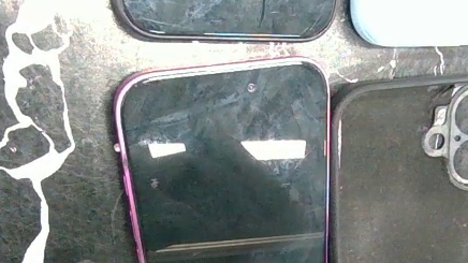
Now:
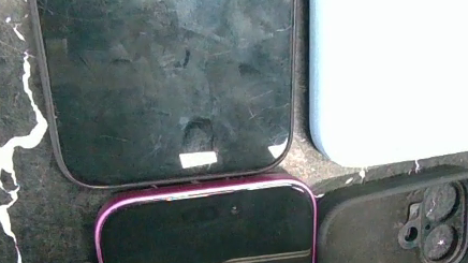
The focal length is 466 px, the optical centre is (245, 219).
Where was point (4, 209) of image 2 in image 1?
[55, 54]
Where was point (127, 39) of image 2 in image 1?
out of view
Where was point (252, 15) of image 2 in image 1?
out of view
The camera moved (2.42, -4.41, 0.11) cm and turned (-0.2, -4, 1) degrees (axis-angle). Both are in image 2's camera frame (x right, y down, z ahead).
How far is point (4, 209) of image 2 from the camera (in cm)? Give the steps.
Match in image 1: (55, 54)
Lens distortion: small
With the camera's turn undone = (55, 54) rotated by (0.2, 4, -1) degrees = (89, 59)
Shift in y = 59 - 209 = -150 px
Pixels from centre = 59 - 219 = -160 px
Depth = (focal length * move down - pixels from centre * move ahead) / shift = (466 * (-4.41) - (-160) * 0.11) / (-150) = (-2055.06 - (-17.6)) / (-150) = -2037.46 / (-150) = 13.6 cm
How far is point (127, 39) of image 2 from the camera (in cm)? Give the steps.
Match in image 1: out of view, so can't triangulate
Depth ≈ 12.7 cm
